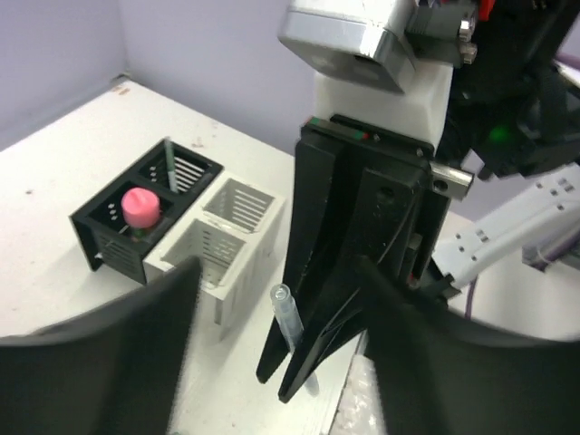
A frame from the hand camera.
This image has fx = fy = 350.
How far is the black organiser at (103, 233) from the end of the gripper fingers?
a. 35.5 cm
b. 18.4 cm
a. 35.5 cm
